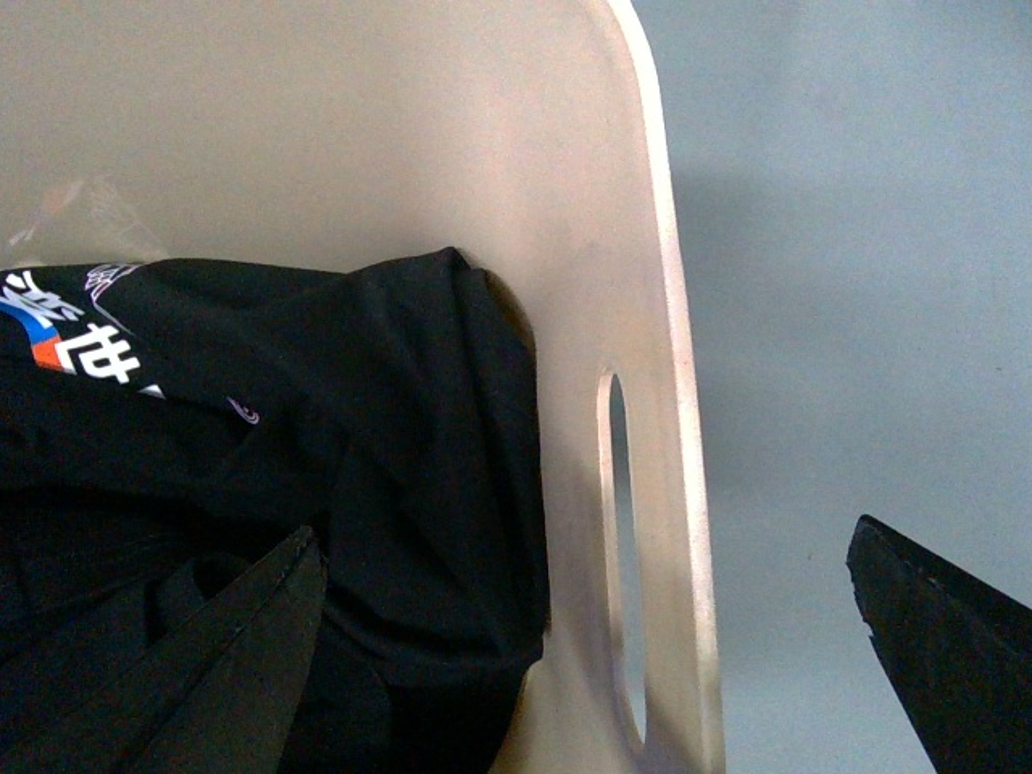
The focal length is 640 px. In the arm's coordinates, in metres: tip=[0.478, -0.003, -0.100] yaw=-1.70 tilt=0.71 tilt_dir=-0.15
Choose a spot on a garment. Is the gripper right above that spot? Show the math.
Garment: pixel (270, 399)
Spot straight below the gripper: (525, 526)
Gap right in the image ≈ -0.105 m
Gap up in the image ≈ 0.050 m
Image right, in the arm's axes = (cos(yaw), sin(yaw)) = (cos(-1.70), sin(-1.70)) = (-0.129, -0.992)
Image up, in the arm's axes = (-sin(yaw), cos(yaw)) = (0.992, -0.129)
Move = gap right * image right + gap up * image up = -0.105 * (-0.129, -0.992) + 0.050 * (0.992, -0.129) = (0.063, 0.098) m
New position = tip + move = (0.478, -0.003) + (0.063, 0.098) = (0.541, 0.095) m
Distance to move = sqrt(0.063^2 + 0.098^2) = 0.117 m
Lined up (within 0.02 m)? 0.117 >= 0.02, so no
